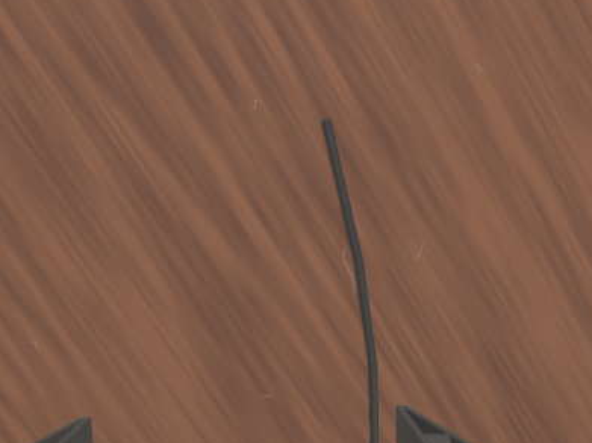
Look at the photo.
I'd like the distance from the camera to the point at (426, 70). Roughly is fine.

around 22 centimetres

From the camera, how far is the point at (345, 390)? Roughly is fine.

around 23 centimetres

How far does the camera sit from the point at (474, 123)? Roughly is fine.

around 22 centimetres

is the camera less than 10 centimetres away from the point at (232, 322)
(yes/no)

no

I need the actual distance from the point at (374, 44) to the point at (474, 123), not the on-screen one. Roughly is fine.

around 5 centimetres

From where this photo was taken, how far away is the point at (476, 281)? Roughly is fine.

around 23 centimetres

